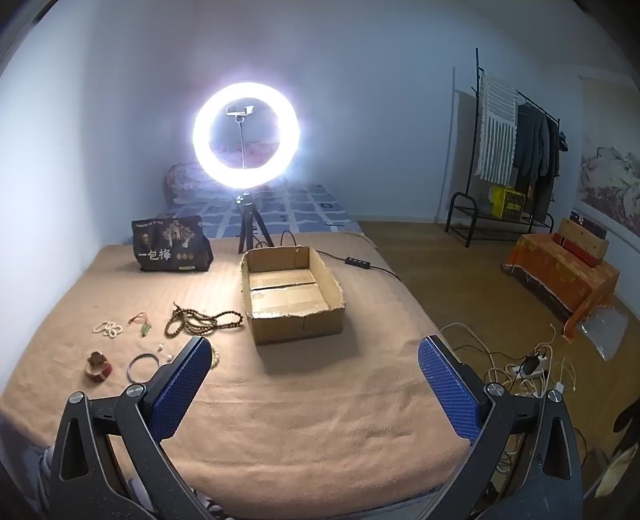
[INFO] depth of pixel (489, 389): 62 millimetres
[INFO] pixel (375, 103) ↔ pixel (182, 238) distance: 1738 millimetres
[INFO] pixel (354, 208) z-depth: 1965 millimetres
[INFO] nearer the camera, pixel (182, 238) or pixel (174, 133): pixel (182, 238)
[INFO] true distance pixel (489, 389) to pixel (174, 133): 1719 millimetres
[INFO] pixel (375, 103) observed depth: 1554 millimetres
[INFO] est. distance pixel (228, 314) to pixel (285, 223): 576 millimetres
